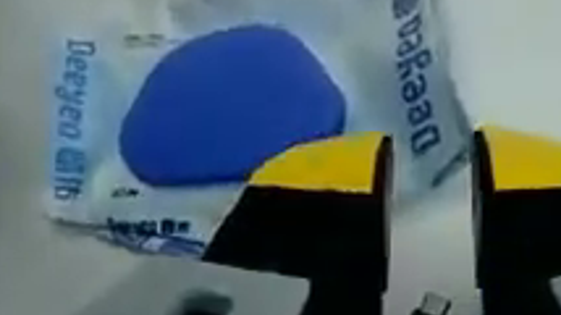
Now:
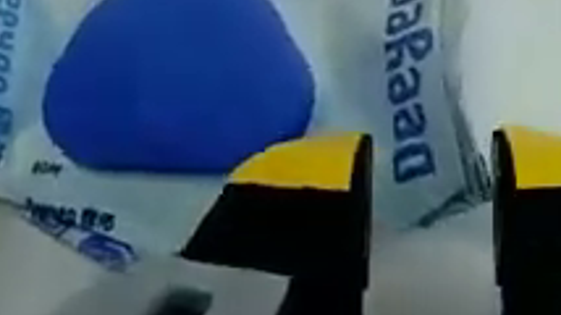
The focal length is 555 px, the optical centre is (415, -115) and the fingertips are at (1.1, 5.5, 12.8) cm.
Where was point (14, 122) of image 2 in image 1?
[90, 161]
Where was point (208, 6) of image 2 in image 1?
[259, 54]
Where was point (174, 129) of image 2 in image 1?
[240, 147]
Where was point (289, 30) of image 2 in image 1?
[324, 66]
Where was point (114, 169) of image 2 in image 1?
[191, 185]
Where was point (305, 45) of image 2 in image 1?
[337, 76]
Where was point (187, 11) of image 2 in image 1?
[243, 60]
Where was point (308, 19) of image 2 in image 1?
[336, 55]
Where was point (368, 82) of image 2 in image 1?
[387, 94]
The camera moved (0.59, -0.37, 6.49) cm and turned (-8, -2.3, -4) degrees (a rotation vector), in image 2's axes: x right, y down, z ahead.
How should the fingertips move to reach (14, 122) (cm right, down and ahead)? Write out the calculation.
Match in image 1: (90, 161)
Lens distortion: too large to triangulate
Estimated depth ≈ 16.1 cm
Right of the camera ≈ -15.8 cm
Down from the camera ≈ 9.4 cm
From the fingertips = (right, down, depth) − fingertips = (-15.8, 9.4, 16.1) − (1.1, 5.5, 12.8) = (-16.9, 3.9, 3.3) cm
Between the fingers? no
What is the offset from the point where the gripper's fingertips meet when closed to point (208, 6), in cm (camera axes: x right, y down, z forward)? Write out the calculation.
Match in image 1: (259, 54)
Lens distortion: noticeable, but triangulation still works here
Without the rotation = (259, 54) rotated by (8, 2.3, 4) degrees = (279, -39)
Disparity in x = 279 − 208 = 71 px
Pixels from centre = 279 − 415 = -136 px
Depth = (focal length × move right − pixels from centre × move ahead) ÷ disparity = (555 × 0.59 − (-136) × 6.49) ÷ 71 = (327.45 − (-882.64)) ÷ 71 = 1210.09 ÷ 71 = 17.0 cm
Right of the camera ≈ -6.8 cm
Down from the camera ≈ 4.0 cm
From the fingertips = (right, down, depth) − fingertips = (-6.8, 4.0, 17.0) − (1.1, 5.5, 12.8) = (-7.9, -1.5, 4.2) cm
Between the fingers? no
